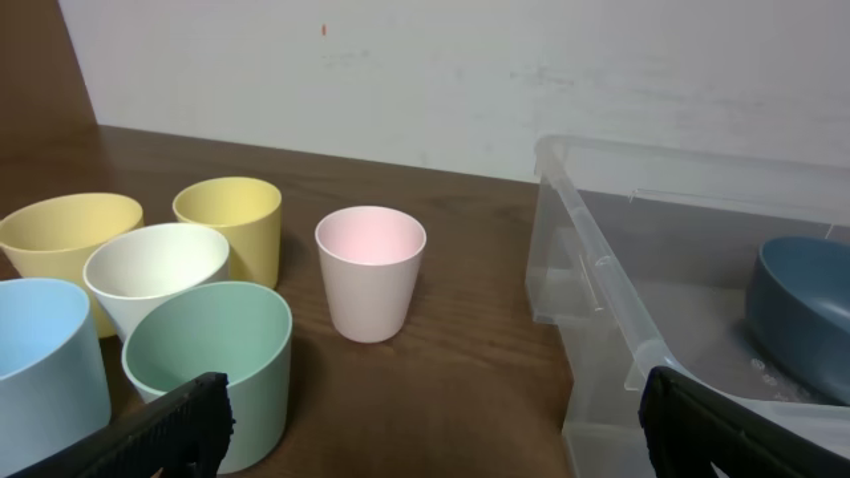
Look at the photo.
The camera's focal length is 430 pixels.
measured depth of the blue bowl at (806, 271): 0.387 metres
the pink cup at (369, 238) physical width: 0.067 metres
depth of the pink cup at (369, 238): 0.342 metres
